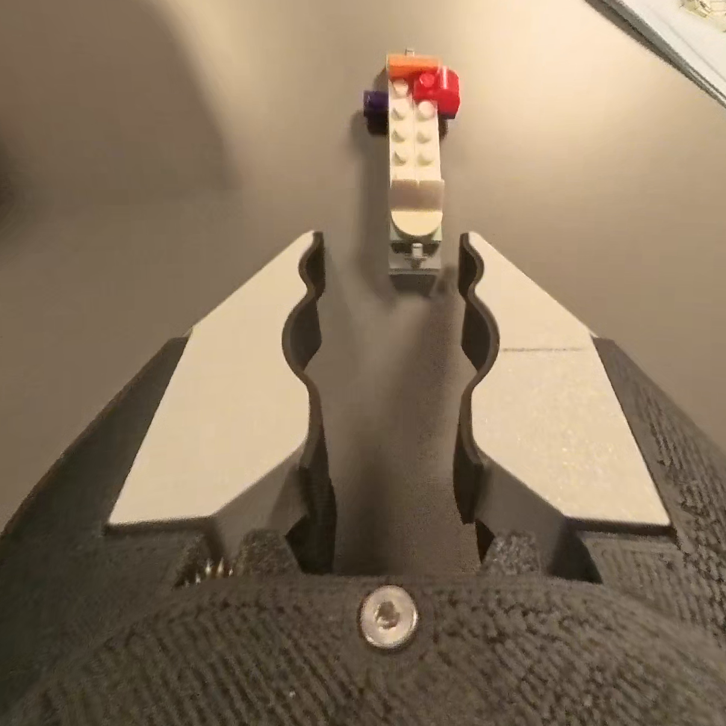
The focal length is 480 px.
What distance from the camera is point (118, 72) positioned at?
15.7 centimetres

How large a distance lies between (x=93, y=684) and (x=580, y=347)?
8.2 cm

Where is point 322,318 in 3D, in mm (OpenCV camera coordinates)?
(-12, -16, 150)

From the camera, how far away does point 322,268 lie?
13.1 cm

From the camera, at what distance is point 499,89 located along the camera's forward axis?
6.32 inches

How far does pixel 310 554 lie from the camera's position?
143 millimetres

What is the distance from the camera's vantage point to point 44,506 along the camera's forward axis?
72 millimetres

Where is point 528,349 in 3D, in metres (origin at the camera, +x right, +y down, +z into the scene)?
(0.031, -0.004, 0.090)

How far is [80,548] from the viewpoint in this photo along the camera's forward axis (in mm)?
68

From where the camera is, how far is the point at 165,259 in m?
0.15

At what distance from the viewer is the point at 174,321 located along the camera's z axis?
5.89 inches

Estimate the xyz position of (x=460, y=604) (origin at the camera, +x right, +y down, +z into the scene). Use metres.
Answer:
(0.011, 0.024, 0.056)

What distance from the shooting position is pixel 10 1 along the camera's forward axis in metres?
0.16
